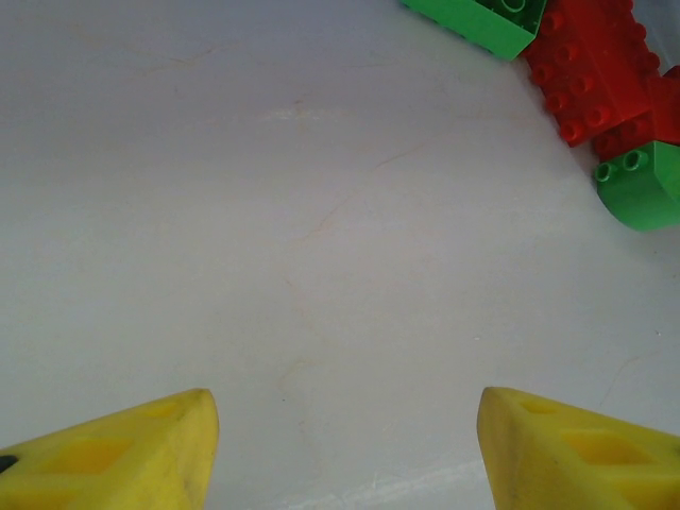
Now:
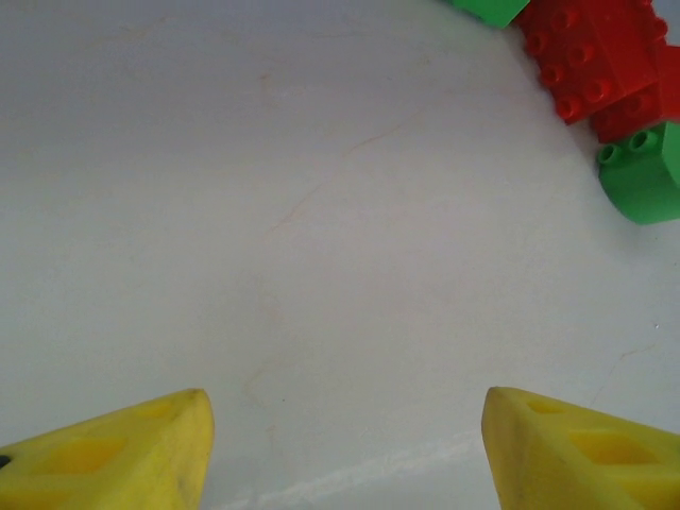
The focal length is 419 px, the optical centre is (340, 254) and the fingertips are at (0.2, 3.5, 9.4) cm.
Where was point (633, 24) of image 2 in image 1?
[629, 58]
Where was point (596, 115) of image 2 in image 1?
[597, 138]
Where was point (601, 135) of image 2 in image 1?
[602, 156]
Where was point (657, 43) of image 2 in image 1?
[650, 75]
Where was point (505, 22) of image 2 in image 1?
[512, 55]
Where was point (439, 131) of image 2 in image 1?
[454, 151]
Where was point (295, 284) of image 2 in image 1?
[322, 291]
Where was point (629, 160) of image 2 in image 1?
[625, 178]
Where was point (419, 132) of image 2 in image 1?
[437, 152]
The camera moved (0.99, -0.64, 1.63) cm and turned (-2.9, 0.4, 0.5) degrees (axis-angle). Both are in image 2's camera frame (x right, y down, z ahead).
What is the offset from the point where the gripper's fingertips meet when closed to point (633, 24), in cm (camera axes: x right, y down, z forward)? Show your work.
In image 1: (629, 58)
Lens distortion: small
Without the rotation = (629, 58) rotated by (2.9, -0.4, -0.5) degrees = (630, 30)
Disparity in y = 30 - 24 = 6 px, too small to triangulate
Estimated depth ≈ 17.0 cm
Right of the camera = (x - centre x) × depth / focal length = (633 - 340) × 17.0 / 419 = 11.9 cm
Down from the camera = (y - centre y) × depth / focal length = (24 - 254) × 17.0 / 419 = -9.3 cm
From the fingertips = (right, down, depth) - fingertips = (11.9, -9.3, 17.0) - (0.2, 3.5, 9.4) = (11.7, -12.8, 7.6) cm
Between the fingers? no
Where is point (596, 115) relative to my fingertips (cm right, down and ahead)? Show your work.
In image 1: (597, 138)
Lens distortion: small
Without the rotation = (597, 138) rotated by (2.9, -0.4, -0.5) degrees = (596, 113)
Disparity in y = 113 - 115 = -2 px, too small to triangulate
Estimated depth ≈ 19.1 cm
Right of the camera = (x - centre x) × depth / focal length = (596 - 340) × 19.1 / 419 = 11.7 cm
Down from the camera = (y - centre y) × depth / focal length = (115 - 254) × 19.1 / 419 = -6.3 cm
From the fingertips = (right, down, depth) - fingertips = (11.7, -6.3, 19.1) - (0.2, 3.5, 9.4) = (11.5, -9.8, 9.7) cm
Between the fingers? no
